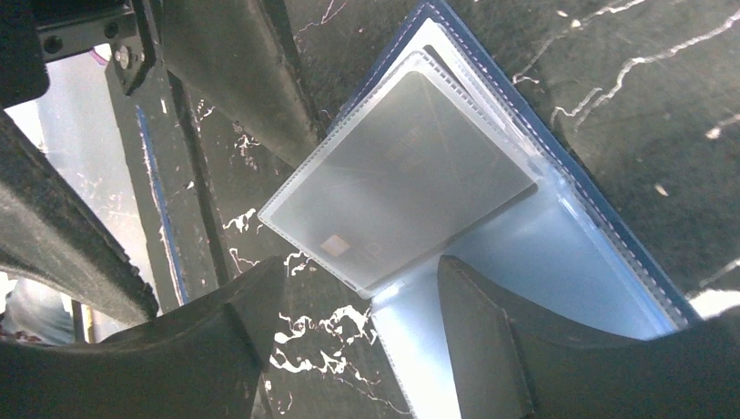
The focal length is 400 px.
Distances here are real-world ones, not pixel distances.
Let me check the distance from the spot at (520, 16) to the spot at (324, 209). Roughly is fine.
Approximately 0.09 metres
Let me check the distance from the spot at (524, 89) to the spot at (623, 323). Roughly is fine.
Approximately 0.08 metres
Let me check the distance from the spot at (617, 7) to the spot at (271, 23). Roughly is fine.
Approximately 0.10 metres
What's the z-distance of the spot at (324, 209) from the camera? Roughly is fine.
Approximately 0.15 metres
